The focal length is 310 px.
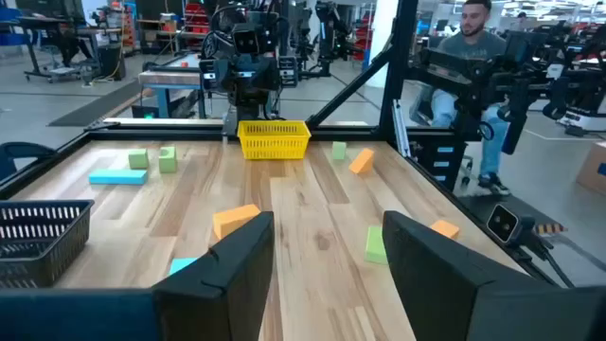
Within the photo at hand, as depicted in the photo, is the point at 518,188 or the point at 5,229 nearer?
the point at 5,229

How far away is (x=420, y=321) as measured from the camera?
8.1cm

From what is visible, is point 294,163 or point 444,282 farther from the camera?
point 294,163

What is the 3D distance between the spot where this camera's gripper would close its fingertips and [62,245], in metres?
0.361

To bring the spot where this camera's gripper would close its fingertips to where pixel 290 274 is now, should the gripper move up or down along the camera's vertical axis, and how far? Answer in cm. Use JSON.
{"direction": "down", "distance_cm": 10.1}

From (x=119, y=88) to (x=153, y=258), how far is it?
508.9 centimetres

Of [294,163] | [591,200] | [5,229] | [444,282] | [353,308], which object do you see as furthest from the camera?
[591,200]

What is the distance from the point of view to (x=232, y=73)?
59.0cm

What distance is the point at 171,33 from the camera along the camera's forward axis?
456.7 centimetres

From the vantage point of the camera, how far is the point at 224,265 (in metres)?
0.067

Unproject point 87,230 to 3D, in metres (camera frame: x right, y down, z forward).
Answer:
(-0.278, 0.073, 0.387)

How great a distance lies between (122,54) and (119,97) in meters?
0.707

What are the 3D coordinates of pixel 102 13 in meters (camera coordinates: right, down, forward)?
(-2.754, -2.169, 4.118)

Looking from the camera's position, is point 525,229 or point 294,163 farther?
point 294,163

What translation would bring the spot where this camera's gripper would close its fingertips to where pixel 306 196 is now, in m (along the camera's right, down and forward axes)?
(-0.009, 0.021, 0.424)

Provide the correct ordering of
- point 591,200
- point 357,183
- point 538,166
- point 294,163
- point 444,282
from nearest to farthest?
point 444,282
point 357,183
point 294,163
point 591,200
point 538,166

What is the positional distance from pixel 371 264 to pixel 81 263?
349 mm

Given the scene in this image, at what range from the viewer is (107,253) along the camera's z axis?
1.239ft

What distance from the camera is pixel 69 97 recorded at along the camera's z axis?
4.129 m

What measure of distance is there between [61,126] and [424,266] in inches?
157.61

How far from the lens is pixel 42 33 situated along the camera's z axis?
4.068 meters

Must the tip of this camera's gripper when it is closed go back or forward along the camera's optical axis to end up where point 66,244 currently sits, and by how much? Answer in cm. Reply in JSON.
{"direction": "forward", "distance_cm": 23.0}

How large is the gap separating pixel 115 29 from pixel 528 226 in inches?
201.49

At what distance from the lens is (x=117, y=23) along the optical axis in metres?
4.220

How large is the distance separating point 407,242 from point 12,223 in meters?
0.488

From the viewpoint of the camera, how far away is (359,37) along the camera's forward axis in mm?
3843

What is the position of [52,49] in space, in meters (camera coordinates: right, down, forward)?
(-3.522, -1.722, 4.223)
